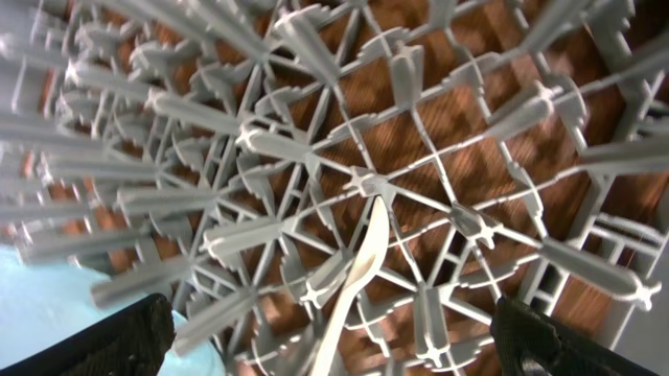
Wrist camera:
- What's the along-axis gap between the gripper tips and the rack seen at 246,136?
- 2.8 inches
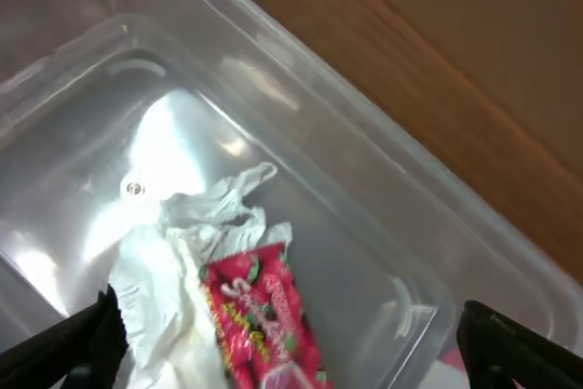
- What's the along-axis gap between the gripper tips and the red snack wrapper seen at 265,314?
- 2.9 inches
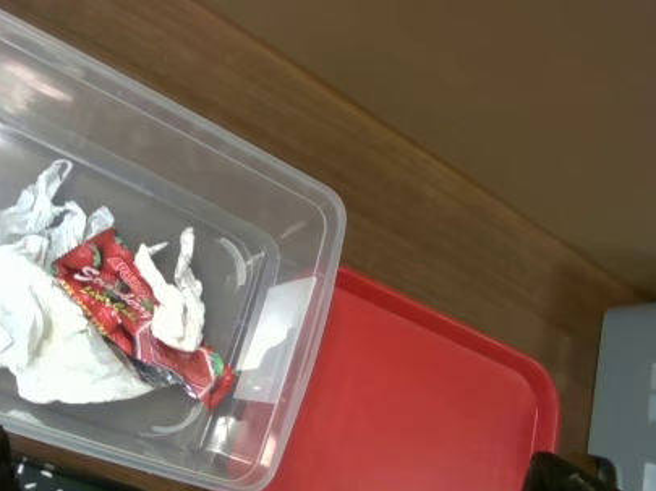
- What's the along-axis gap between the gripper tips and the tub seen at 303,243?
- 10.1 inches
